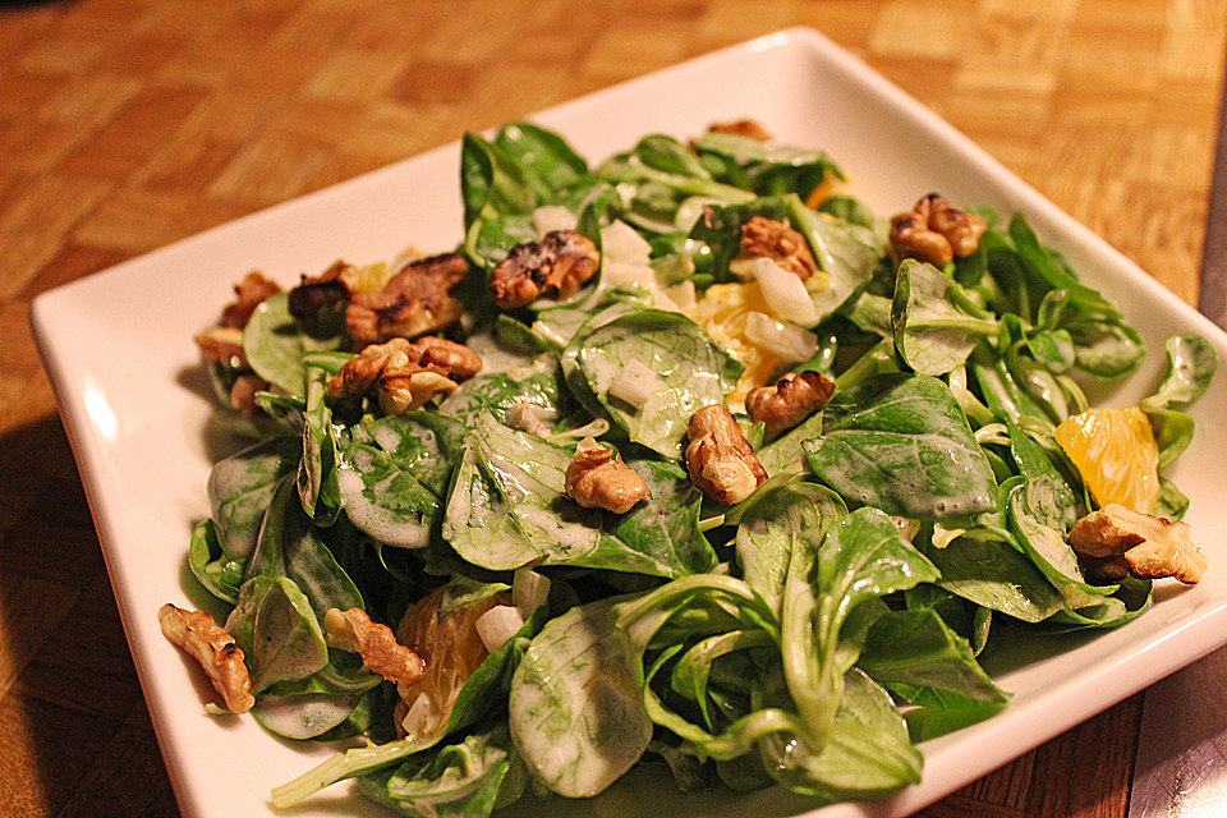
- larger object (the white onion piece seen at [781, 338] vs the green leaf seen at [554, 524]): the green leaf
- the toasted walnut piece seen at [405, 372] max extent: 3.0 cm
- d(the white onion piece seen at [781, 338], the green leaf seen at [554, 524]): 6.5 cm
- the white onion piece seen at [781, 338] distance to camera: 31.6 cm
